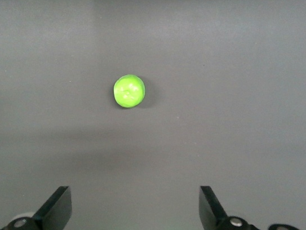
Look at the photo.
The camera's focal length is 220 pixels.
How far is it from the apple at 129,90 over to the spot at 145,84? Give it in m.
0.077
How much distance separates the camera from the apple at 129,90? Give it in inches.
19.4
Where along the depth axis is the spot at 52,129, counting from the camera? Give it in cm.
58.0
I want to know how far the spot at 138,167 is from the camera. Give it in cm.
61.2
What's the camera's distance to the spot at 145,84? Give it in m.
0.558
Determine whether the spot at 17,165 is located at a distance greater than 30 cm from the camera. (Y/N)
Y
